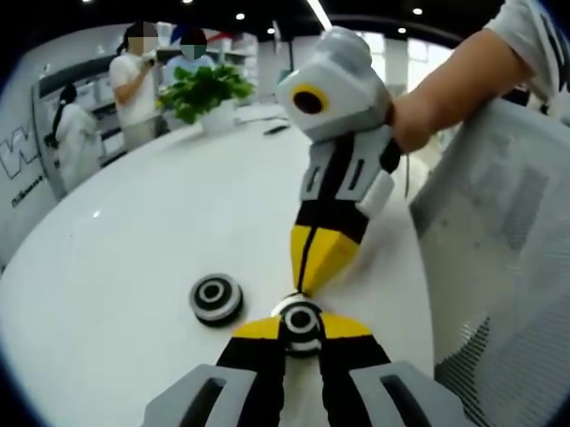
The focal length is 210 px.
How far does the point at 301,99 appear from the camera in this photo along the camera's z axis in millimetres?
132

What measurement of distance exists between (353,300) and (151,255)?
0.729ft

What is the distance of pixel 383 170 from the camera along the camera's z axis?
0.123 metres

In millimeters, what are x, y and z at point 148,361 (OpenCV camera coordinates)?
(-109, 113, 105)

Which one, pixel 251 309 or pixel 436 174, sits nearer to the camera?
pixel 251 309

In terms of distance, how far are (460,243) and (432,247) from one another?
0.132ft

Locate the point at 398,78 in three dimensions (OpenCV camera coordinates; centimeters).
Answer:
(259.4, -322.6, 357.0)

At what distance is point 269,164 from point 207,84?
0.489 metres

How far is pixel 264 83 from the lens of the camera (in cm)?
445.1

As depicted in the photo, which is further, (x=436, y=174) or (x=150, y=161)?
(x=150, y=161)

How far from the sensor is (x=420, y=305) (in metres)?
0.130

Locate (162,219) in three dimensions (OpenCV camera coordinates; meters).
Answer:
(-0.182, 0.008, 0.269)

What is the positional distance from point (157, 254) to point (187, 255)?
0.148ft

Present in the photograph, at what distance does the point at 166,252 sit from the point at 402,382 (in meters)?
0.244

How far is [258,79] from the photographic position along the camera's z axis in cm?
443.2

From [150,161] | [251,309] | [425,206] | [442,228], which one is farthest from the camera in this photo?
[150,161]

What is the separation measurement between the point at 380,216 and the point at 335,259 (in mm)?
130

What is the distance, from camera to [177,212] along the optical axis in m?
0.282

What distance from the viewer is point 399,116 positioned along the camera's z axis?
15.2 centimetres

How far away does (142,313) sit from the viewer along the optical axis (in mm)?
142

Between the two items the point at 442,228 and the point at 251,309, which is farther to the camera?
the point at 442,228

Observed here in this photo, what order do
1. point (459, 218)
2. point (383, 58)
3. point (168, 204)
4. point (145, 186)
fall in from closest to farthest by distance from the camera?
point (459, 218)
point (168, 204)
point (145, 186)
point (383, 58)

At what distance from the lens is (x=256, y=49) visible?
3577mm
